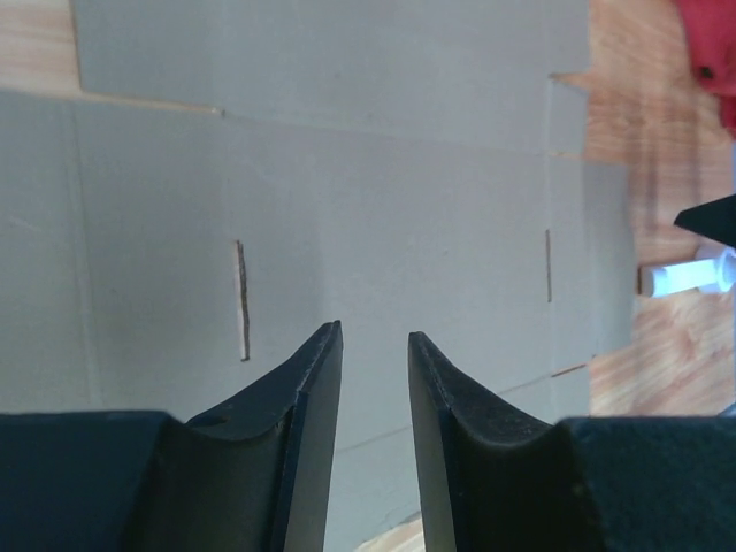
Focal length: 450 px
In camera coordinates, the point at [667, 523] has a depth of 3.0 centimeters.
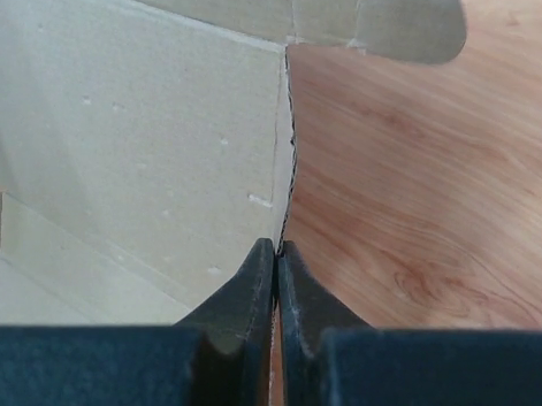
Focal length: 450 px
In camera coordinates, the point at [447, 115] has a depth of 28.0 centimeters.
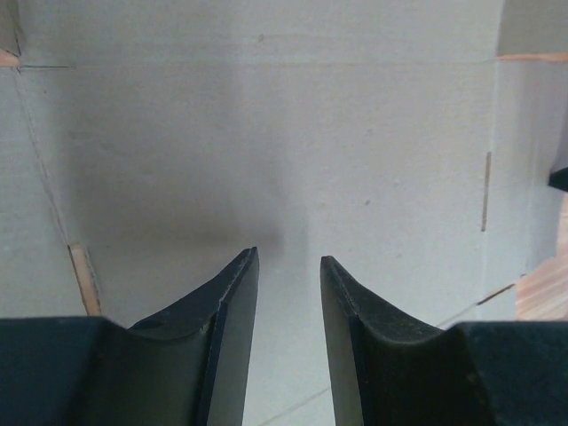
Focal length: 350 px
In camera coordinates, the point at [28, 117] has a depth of 10.7 centimeters.
